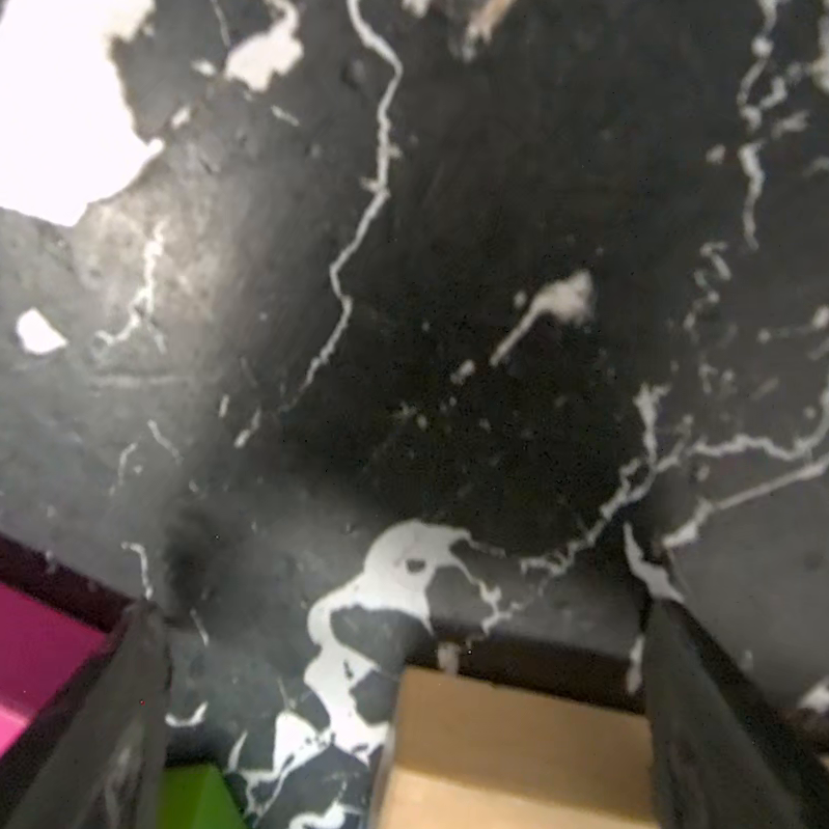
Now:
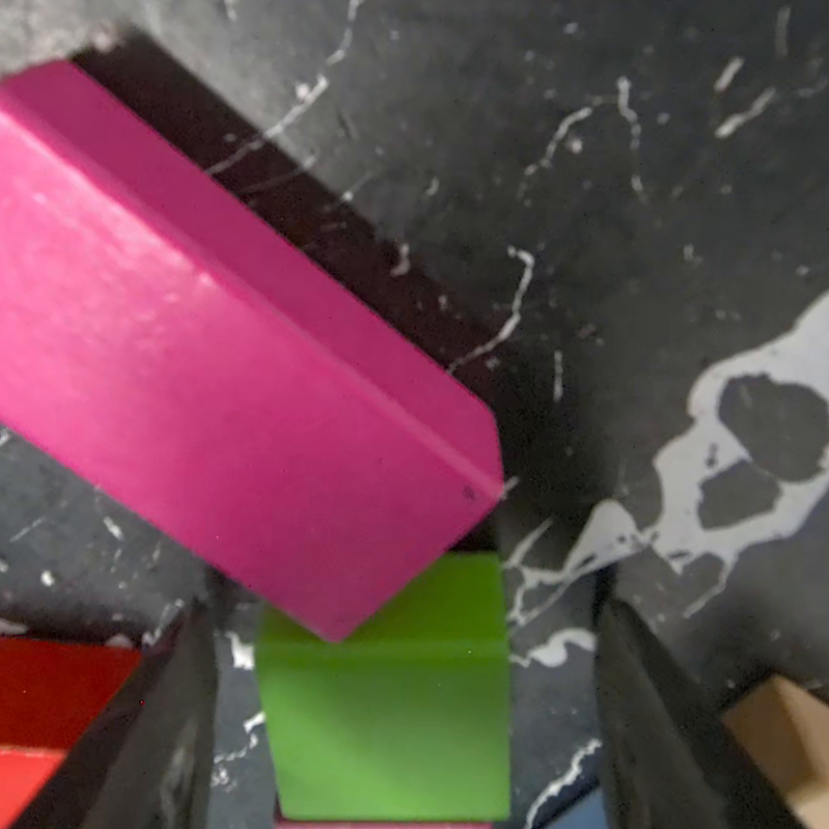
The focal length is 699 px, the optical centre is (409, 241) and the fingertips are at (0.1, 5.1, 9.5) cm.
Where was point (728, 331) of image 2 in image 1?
[314, 577]
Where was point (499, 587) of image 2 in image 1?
[227, 789]
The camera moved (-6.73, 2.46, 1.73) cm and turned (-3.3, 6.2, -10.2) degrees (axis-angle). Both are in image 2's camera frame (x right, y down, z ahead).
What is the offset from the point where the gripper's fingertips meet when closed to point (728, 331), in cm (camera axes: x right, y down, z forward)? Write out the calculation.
In image 1: (314, 577)
Lens distortion: small
Without the rotation = (314, 577) rotated by (3.3, -6.2, 10.2) degrees = (184, 508)
Parallax in x = 184 - 728 = -544 px
Pixels from centre = 184 - 409 = -225 px
Depth = (focal length * move right - pixels from centre * move ahead) / parallax = (699 * (-6.73) - (-225) * 1.73) / (-544) = (-4704.27 - (-389.25)) / (-544) = -4315.02 / (-544) = 7.9 cm
Right of the camera = (x - centre x) * depth / focal length = (728 - 409) * 7.9 / 699 = 3.6 cm
Down from the camera = (y - centre y) * depth / focal length = (331 - 241) * 7.9 / 699 = 1.0 cm
Offset = (right, down, depth) - fingertips = (3.6, 1.0, 7.9) - (0.1, 5.1, 9.5) = (3.5, -4.1, -1.6) cm
If I closed now, would that point be between the fingertips? no
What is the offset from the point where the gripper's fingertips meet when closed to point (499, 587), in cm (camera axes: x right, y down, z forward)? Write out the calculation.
In image 1: (227, 789)
Lens distortion: small
Without the rotation = (227, 789) rotated by (3.3, -6.2, 10.2) degrees = (61, 701)
Parallax in x = 61 - 499 = -438 px
Pixels from centre = 61 - 409 = -348 px
Depth = (focal length * move right - pixels from centre * move ahead) / parallax = (699 * (-6.73) - (-348) * 1.73) / (-438) = (-4704.27 - (-602.04)) / (-438) = -4102.23 / (-438) = 9.4 cm
Right of the camera: about 1.2 cm
Down from the camera: about 4.3 cm
Offset = (right, down, depth) - fingertips = (1.2, 4.3, 9.4) - (0.1, 5.1, 9.5) = (1.1, -0.8, -0.1) cm
If I closed now, would that point be between the fingertips? yes
